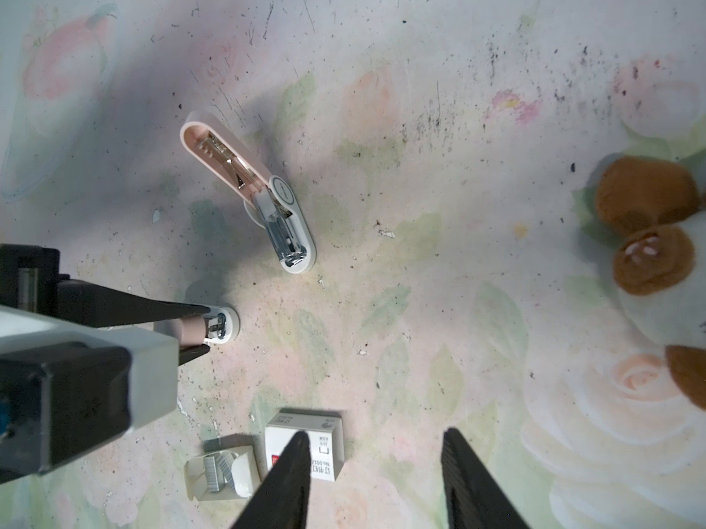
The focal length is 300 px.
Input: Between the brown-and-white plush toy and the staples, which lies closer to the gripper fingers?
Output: the brown-and-white plush toy
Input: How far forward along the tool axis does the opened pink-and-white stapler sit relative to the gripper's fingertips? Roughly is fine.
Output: approximately 16cm
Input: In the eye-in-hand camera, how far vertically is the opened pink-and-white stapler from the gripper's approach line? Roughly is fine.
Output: 3cm up
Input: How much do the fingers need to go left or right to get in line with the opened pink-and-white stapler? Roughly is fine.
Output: 8cm left
